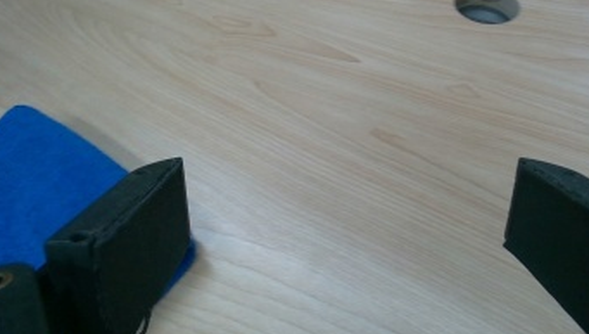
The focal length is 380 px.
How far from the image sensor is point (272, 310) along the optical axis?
0.595 feet

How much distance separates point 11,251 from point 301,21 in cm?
23.8

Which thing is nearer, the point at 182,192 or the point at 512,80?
the point at 182,192

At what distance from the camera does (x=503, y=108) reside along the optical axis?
0.228 m

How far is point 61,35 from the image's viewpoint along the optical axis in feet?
1.053

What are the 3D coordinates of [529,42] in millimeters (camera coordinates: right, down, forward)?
(170, -90, 256)

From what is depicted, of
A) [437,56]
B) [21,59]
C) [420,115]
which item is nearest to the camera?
[420,115]

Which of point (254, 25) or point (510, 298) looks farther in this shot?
point (254, 25)

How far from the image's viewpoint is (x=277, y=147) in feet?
0.761

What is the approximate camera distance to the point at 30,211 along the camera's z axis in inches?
8.04

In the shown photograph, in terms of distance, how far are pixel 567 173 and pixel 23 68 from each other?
361 mm

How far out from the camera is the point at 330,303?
0.590 ft

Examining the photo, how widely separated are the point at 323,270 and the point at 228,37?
0.199 metres

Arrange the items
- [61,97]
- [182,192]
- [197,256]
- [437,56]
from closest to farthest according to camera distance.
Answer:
[182,192] < [197,256] < [437,56] < [61,97]

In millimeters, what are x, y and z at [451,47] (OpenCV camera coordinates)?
(114, -87, 263)

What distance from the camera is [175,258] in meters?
0.088

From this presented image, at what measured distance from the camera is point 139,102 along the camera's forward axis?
0.266 metres

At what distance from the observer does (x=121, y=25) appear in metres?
0.320

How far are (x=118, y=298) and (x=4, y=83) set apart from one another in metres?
0.308

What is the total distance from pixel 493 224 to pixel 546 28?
0.566 ft

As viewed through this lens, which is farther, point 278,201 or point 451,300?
point 278,201

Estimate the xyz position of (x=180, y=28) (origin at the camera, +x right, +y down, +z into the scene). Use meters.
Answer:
(-0.093, -0.114, 0.308)

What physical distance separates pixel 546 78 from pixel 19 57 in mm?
397
